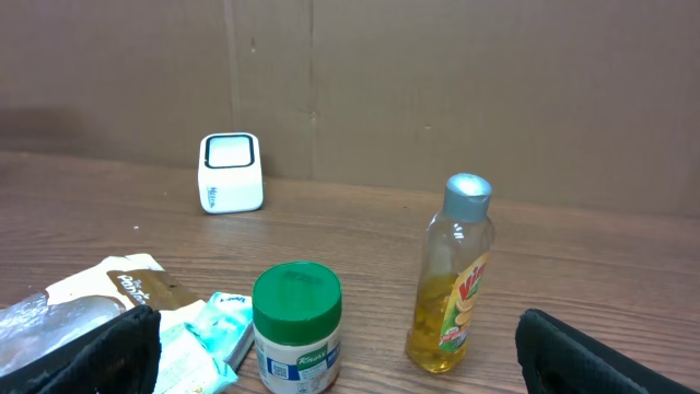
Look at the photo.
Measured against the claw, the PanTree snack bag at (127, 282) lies left.
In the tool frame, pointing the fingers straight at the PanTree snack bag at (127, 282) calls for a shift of 215 millimeters to the left and 148 millimeters down.
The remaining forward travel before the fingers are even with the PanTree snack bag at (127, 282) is 203 millimeters.
